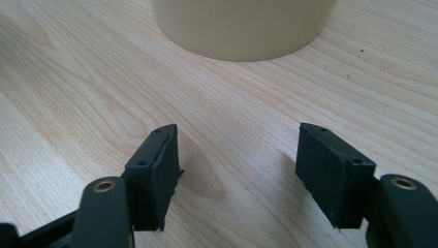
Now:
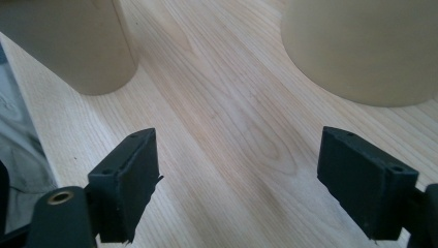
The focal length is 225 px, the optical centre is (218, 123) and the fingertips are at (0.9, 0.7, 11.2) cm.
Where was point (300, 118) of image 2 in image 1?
[172, 88]
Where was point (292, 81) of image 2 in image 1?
[165, 53]
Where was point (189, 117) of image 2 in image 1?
[39, 113]
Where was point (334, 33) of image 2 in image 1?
out of view
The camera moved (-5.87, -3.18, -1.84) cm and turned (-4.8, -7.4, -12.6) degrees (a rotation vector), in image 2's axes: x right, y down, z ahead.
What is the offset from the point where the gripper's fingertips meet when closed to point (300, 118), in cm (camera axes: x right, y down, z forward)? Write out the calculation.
In image 1: (172, 88)
Lens distortion: small
With the camera's turn undone = (172, 88) rotated by (4.8, 7.4, 12.6) degrees = (212, 63)
Parallax in x = 212 - 300 = -88 px
Pixels from centre = 212 - 218 = -6 px
Depth = (focal length * move right - pixels from centre * move ahead) / parallax = (225 * (-5.87) - (-6) * (-1.84)) / (-88) = (-1320.75 - 11.04) / (-88) = -1331.79 / (-88) = 15.1 cm
Right of the camera = (x - centre x) * depth / focal length = (300 - 218) * 15.1 / 225 = 5.5 cm
Down from the camera = (y - centre y) * depth / focal length = (118 - 123) * 15.1 / 225 = -0.3 cm
Offset = (right, down, depth) - fingertips = (5.5, -0.3, 15.1) - (0.9, 0.7, 11.2) = (4.6, -1.0, 3.9) cm
Between the fingers? no
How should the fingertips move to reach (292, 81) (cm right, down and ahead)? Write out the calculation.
In image 1: (165, 53)
Lens distortion: small
With the camera's turn undone = (165, 53) rotated by (4.8, 7.4, 12.6) degrees = (212, 26)
Parallax in x = 212 - 292 = -80 px
Pixels from centre = 212 - 218 = -6 px
Depth = (focal length * move right - pixels from centre * move ahead) / parallax = (225 * (-5.87) - (-6) * (-1.84)) / (-80) = (-1320.75 - 11.04) / (-80) = -1331.79 / (-80) = 16.6 cm
Right of the camera = (x - centre x) * depth / focal length = (292 - 218) * 16.6 / 225 = 5.5 cm
Down from the camera = (y - centre y) * depth / focal length = (81 - 123) * 16.6 / 225 = -3.1 cm
Offset = (right, down, depth) - fingertips = (5.5, -3.1, 16.6) - (0.9, 0.7, 11.2) = (4.6, -3.8, 5.4) cm
Between the fingers? no
